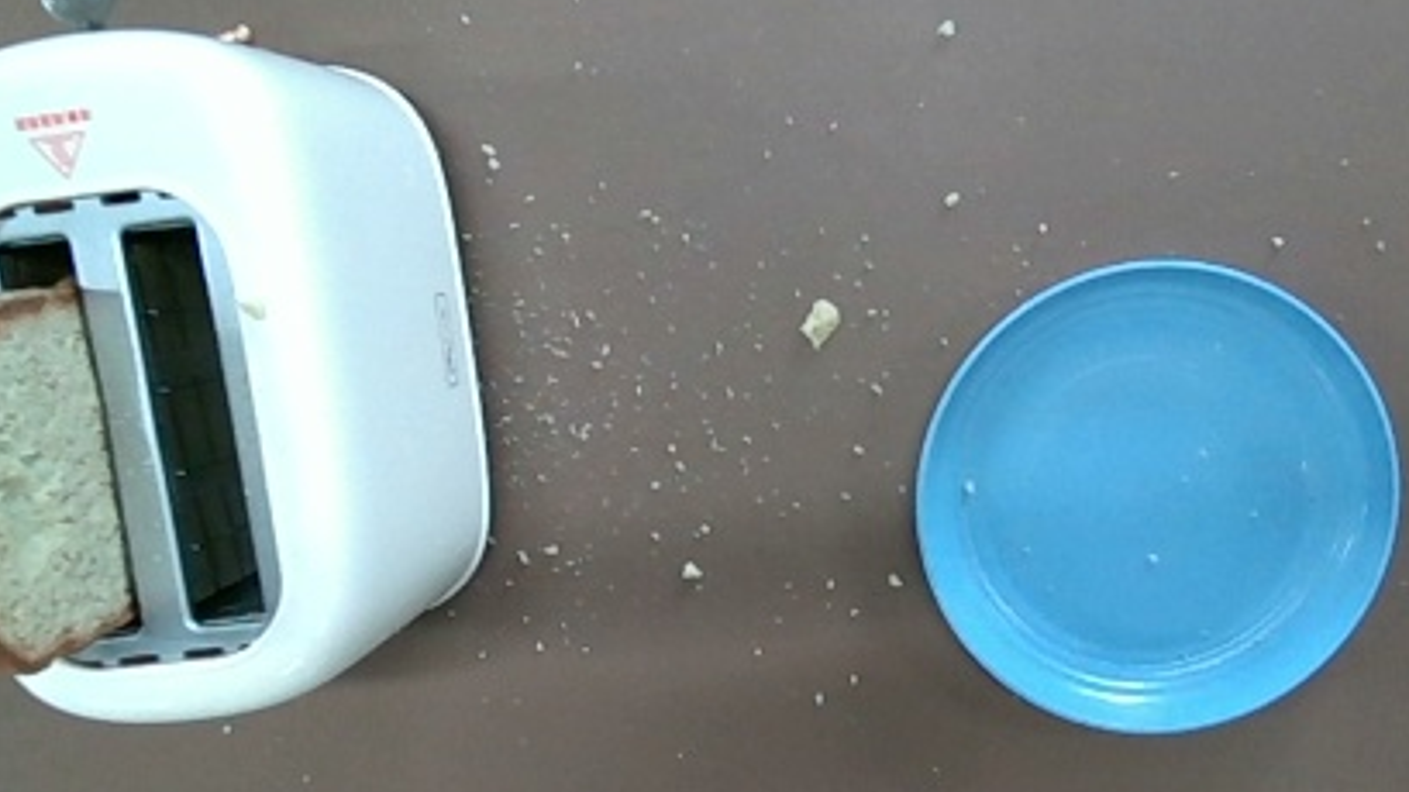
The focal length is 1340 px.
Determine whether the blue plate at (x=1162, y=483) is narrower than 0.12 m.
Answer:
no
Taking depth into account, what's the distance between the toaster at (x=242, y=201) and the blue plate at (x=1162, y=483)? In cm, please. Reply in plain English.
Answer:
The blue plate at (x=1162, y=483) lies at a distance from the toaster at (x=242, y=201) of about 36.8 cm.
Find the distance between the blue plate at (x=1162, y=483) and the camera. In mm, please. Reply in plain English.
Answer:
The camera sees the blue plate at (x=1162, y=483) at a depth of 563 mm.
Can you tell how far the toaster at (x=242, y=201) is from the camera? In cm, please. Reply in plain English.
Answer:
Measured from the camera, the toaster at (x=242, y=201) is 40.7 cm away.
